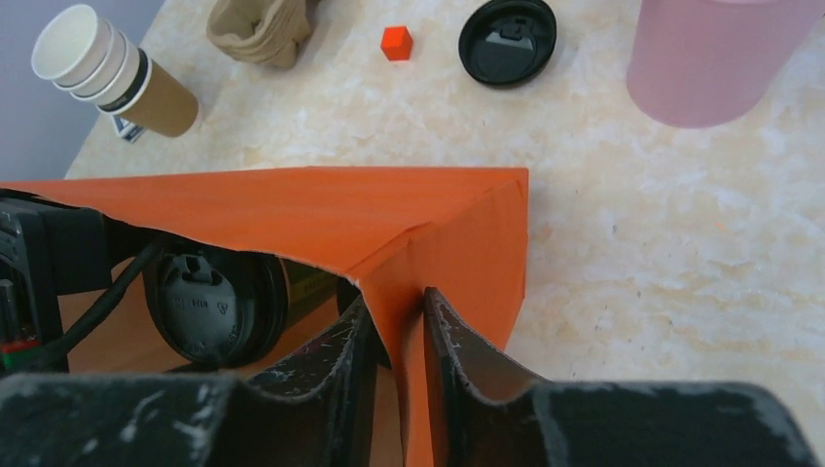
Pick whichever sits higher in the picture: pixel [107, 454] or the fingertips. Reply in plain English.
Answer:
The fingertips are higher in the picture.
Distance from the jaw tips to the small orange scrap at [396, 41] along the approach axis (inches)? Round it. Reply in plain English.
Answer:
Only counting the approach direction, the small orange scrap at [396, 41] is forward of the fingertip plane by 14 in.
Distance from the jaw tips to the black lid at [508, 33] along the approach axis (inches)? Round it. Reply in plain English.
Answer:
Only counting the approach direction, the black lid at [508, 33] is forward of the fingertip plane by 13 in.
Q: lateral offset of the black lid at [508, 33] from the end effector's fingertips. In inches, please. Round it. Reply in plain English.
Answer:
In the left-right direction, the black lid at [508, 33] is displaced from the claw by 4 in to the right.
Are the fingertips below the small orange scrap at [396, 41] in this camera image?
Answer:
Yes.
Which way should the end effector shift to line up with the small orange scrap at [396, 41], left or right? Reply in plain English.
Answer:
Relative to the gripper, the small orange scrap at [396, 41] is on the left.
